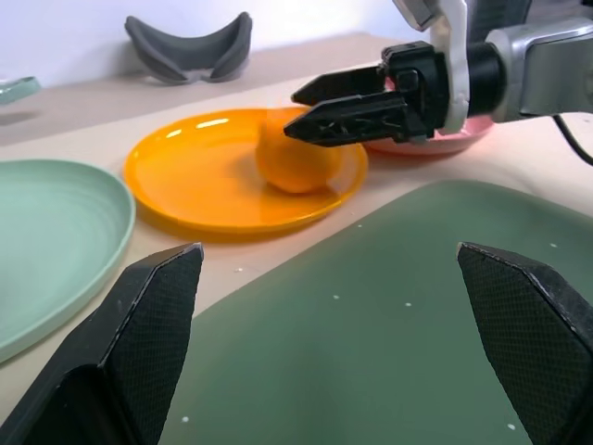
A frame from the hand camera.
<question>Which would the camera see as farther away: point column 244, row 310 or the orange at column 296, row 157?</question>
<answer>orange at column 296, row 157</answer>
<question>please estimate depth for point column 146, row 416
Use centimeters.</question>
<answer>6.5</answer>
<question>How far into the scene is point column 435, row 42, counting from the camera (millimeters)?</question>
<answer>233</answer>
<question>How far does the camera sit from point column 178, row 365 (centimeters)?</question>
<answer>8.0</answer>
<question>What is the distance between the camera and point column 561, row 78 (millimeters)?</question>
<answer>229</answer>
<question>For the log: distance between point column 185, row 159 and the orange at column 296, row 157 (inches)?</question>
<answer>4.8</answer>
